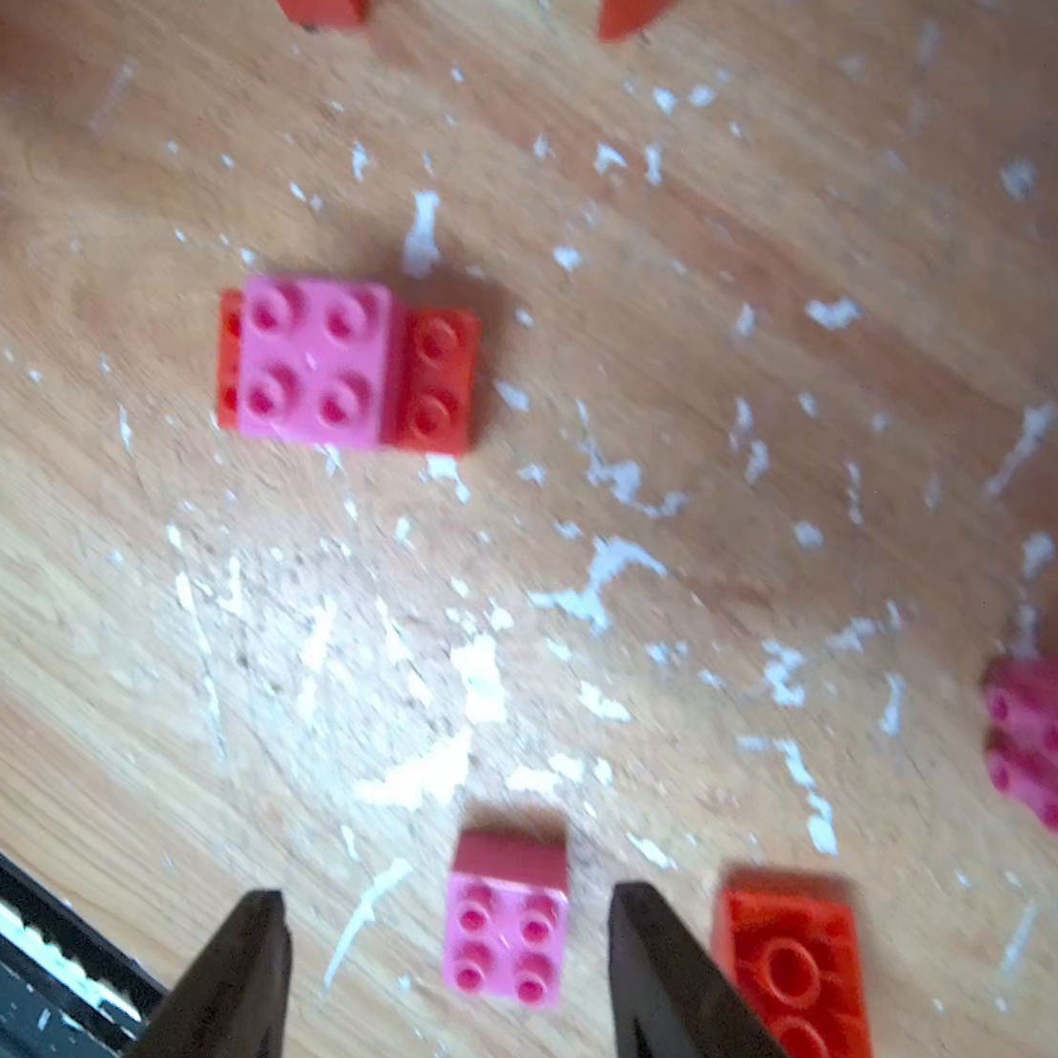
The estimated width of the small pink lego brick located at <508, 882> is 3.1 centimeters.
